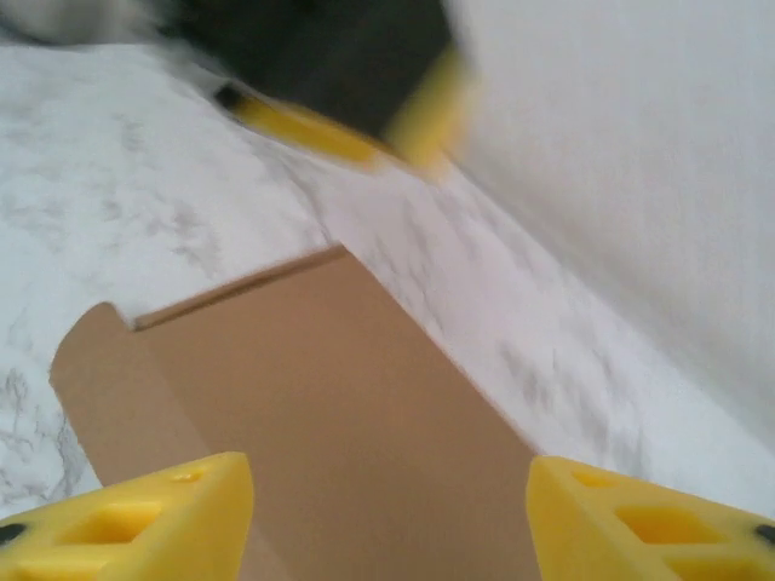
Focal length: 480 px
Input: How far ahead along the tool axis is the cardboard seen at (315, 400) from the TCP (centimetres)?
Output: Approx. 16.0 centimetres.
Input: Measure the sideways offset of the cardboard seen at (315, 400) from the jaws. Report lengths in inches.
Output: Looks like 1.8 inches to the left.
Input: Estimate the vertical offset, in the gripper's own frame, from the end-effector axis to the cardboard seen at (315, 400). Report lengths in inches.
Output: Go 4.0 inches down.
